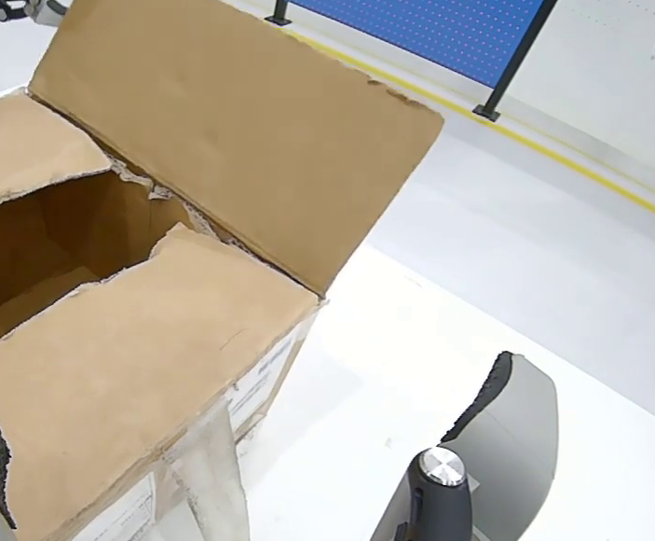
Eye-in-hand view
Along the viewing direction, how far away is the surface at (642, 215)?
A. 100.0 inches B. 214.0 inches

A. 100.0 inches

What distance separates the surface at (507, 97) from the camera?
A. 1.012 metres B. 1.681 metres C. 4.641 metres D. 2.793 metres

D. 2.793 metres

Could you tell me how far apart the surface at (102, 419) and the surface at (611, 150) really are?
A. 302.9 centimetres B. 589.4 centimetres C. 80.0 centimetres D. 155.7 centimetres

A. 302.9 centimetres

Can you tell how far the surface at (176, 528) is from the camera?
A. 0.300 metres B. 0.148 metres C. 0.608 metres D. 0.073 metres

A. 0.300 metres

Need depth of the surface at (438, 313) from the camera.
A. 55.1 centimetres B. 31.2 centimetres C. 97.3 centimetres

A. 55.1 centimetres

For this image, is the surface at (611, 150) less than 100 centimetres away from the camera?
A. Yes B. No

B. No

